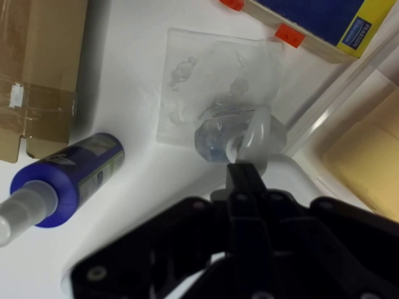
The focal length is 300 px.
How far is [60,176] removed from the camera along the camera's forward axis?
8.33 inches

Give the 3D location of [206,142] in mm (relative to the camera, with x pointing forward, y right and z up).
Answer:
(226, 5, 6)

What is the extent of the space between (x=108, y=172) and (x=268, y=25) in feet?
0.72

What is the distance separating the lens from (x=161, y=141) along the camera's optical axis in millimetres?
344

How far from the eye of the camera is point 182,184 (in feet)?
1.16

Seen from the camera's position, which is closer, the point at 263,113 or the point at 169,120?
the point at 263,113

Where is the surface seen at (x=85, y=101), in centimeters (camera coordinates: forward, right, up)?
(33.4, -12.7, 5.4)

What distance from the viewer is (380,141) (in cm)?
27.7

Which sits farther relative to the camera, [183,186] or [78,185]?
[183,186]

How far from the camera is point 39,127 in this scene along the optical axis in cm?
28.6

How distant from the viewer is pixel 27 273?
38.6 cm

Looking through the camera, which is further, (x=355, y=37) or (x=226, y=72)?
(x=226, y=72)

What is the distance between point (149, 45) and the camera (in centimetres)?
32.1

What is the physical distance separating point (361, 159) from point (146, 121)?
216 millimetres

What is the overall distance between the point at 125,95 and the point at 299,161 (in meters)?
0.21

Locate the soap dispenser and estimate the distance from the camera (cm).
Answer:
(217,134), 21.7 cm

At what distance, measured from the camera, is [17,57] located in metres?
0.27

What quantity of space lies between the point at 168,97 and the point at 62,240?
0.22m
